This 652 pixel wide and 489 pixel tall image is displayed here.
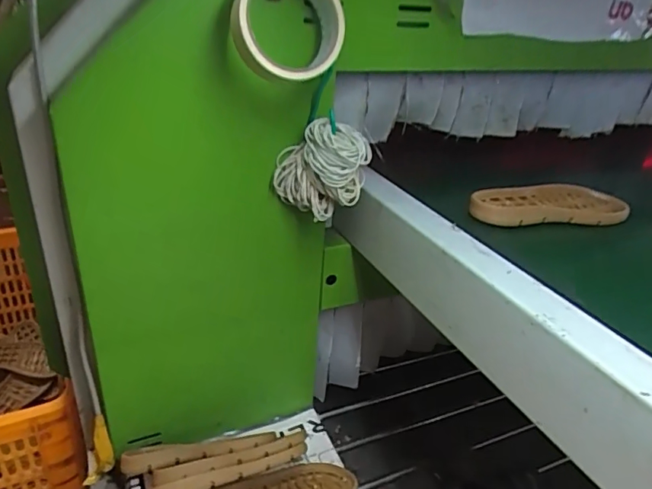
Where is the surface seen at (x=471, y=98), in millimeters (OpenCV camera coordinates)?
(177, -177, 615)

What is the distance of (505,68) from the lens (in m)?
0.605

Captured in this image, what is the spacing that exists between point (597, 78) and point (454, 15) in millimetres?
340

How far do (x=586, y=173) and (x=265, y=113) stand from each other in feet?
1.781

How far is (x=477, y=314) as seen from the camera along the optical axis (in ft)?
1.373

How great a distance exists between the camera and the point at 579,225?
1.778 feet

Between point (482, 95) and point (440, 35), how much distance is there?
0.105 meters

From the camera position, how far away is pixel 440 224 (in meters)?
0.494

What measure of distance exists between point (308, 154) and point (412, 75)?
0.560 ft

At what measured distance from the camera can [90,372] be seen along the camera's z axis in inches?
22.38

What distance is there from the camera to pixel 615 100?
0.737 m

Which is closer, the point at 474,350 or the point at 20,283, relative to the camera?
the point at 474,350

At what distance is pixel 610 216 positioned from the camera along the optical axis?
52.8cm

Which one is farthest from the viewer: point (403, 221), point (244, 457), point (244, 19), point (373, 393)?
point (373, 393)

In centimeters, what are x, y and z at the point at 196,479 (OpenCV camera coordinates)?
(-14.0, 25.5, 54.8)

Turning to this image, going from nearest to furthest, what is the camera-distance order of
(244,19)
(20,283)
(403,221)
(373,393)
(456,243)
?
(244,19) → (456,243) → (403,221) → (373,393) → (20,283)

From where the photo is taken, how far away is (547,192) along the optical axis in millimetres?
579

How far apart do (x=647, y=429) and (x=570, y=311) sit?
92 mm

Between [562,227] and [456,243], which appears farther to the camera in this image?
[562,227]

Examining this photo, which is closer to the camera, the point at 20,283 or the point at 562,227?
the point at 562,227

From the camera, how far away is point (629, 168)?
0.826m

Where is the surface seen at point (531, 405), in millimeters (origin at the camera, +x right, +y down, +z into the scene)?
(148, 116, 364)

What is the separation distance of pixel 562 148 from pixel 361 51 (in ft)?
1.121
